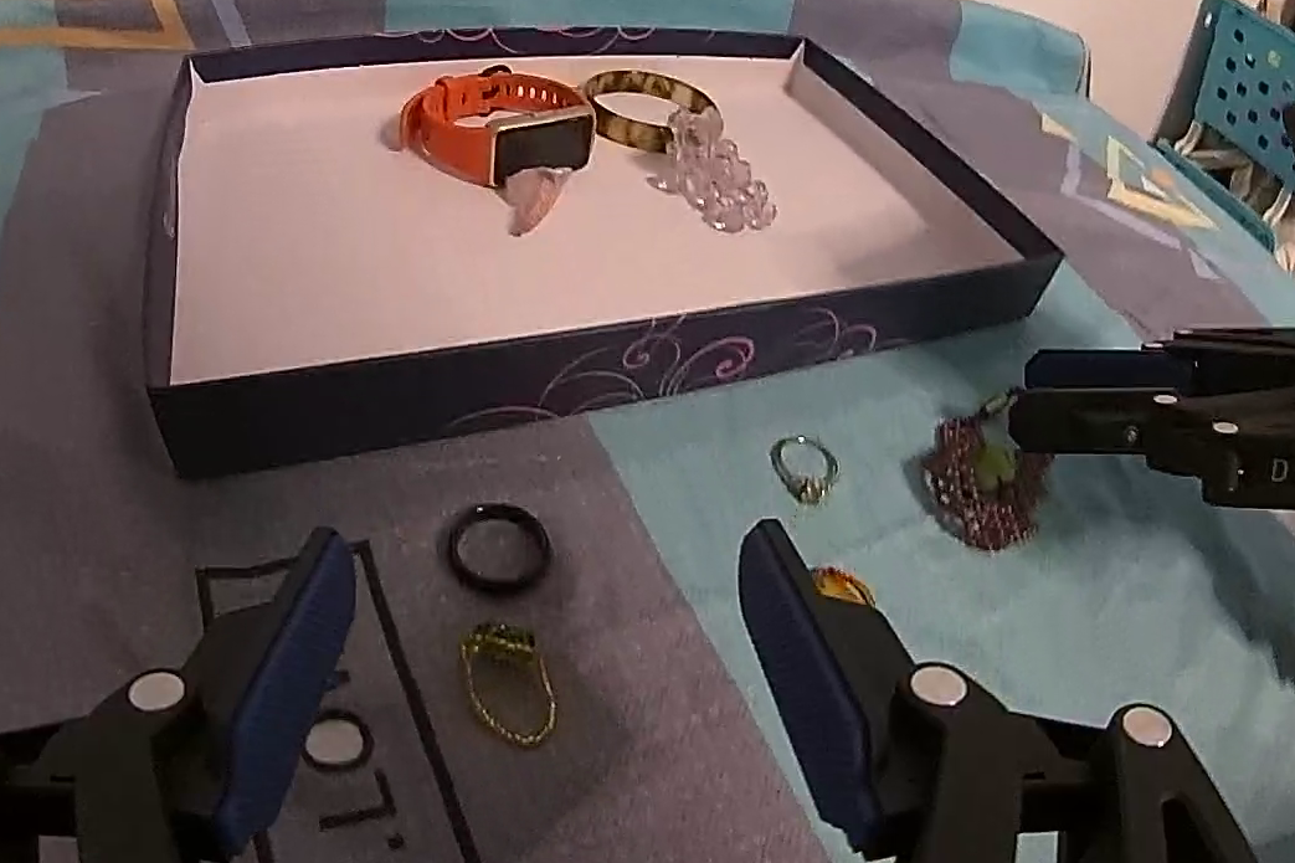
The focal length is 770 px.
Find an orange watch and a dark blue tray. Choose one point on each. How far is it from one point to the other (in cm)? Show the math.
Orange watch: at (488, 132), depth ≈ 25.1 cm
Dark blue tray: at (600, 380), depth ≈ 18.9 cm
Difference across the image ≈ 8.7 cm
Depth difference = 25.1 - 18.9 = 6.2 cm
Total distance = √(difference across the image² + depth difference²) = √(8.7² + 6.2²) = 10.7 cm
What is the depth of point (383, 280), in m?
0.22
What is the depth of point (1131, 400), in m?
0.16
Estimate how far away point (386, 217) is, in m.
0.25
